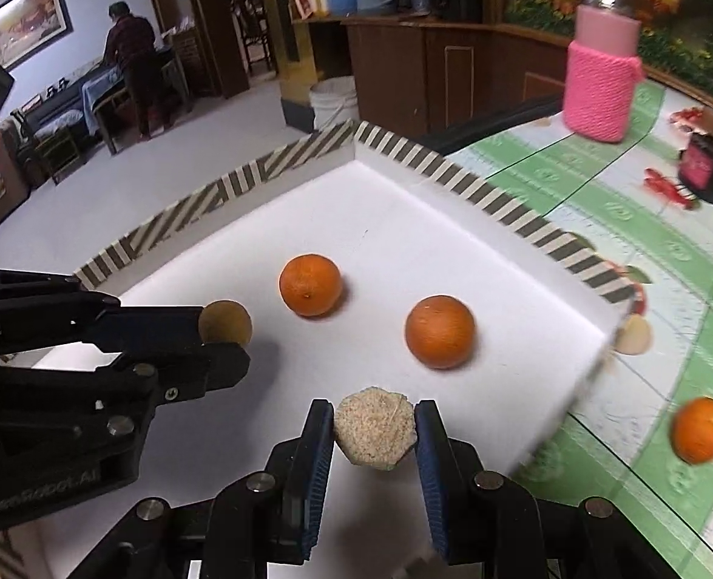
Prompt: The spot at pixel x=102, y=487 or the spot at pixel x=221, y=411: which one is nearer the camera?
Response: spot at pixel x=102, y=487

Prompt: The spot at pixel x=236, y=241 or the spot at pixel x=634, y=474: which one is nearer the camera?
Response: spot at pixel x=634, y=474

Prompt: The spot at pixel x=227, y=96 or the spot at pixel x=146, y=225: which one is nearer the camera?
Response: spot at pixel x=146, y=225

